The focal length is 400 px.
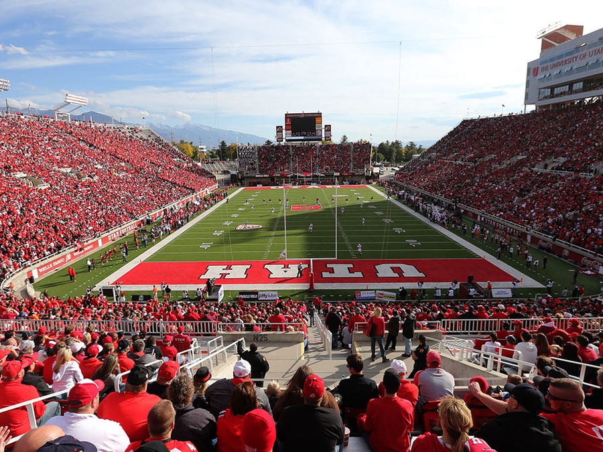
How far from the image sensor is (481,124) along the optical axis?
67500mm

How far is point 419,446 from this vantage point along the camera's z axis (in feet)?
10.0

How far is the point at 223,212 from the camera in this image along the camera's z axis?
44.2 meters

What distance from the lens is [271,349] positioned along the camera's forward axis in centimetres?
1051

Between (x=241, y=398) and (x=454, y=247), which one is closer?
(x=241, y=398)

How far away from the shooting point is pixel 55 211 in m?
29.7

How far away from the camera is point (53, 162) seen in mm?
39208

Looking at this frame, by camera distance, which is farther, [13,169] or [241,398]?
[13,169]

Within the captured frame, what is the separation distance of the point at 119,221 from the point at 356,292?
76.6 ft

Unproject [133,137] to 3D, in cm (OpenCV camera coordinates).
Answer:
(-2718, -1430, 6451)

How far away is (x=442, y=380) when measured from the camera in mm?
4574

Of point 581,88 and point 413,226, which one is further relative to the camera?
point 581,88

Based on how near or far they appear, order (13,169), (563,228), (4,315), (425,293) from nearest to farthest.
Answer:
(4,315), (425,293), (563,228), (13,169)

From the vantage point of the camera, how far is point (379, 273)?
23.2 metres

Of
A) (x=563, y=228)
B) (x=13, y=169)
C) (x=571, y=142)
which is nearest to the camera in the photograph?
(x=563, y=228)

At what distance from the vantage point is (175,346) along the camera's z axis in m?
8.78

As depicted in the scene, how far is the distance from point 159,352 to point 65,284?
17373 millimetres

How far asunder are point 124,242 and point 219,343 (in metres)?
21.8

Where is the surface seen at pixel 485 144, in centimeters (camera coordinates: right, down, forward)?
(2550, -1126, 5690)

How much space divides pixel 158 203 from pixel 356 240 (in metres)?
22.8

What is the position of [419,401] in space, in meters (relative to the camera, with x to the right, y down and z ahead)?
(1.33, 2.00, 4.64)

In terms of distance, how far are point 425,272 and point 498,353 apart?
15.6 metres

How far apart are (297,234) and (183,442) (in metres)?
29.8
